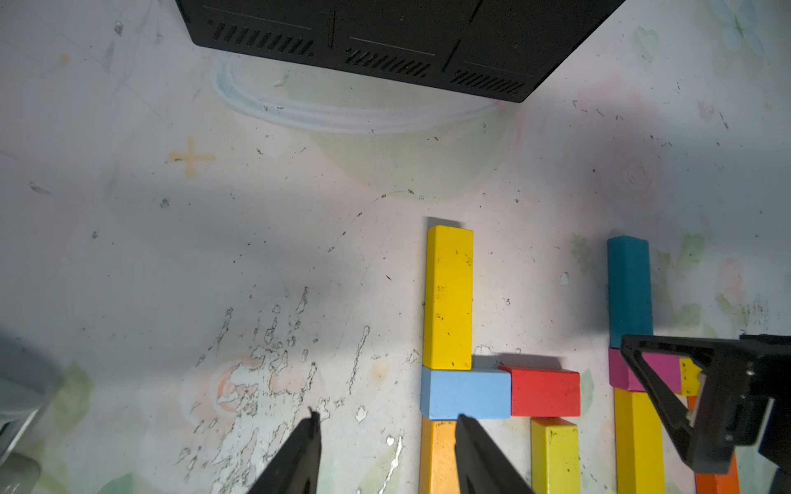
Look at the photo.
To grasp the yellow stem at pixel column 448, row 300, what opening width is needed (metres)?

0.033 m

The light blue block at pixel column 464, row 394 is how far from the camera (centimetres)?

18.0 cm

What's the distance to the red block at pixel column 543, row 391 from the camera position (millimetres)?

196 mm

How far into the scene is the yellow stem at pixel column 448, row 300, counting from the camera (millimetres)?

186 mm

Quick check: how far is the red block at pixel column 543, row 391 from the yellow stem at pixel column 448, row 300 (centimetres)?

9.3 cm

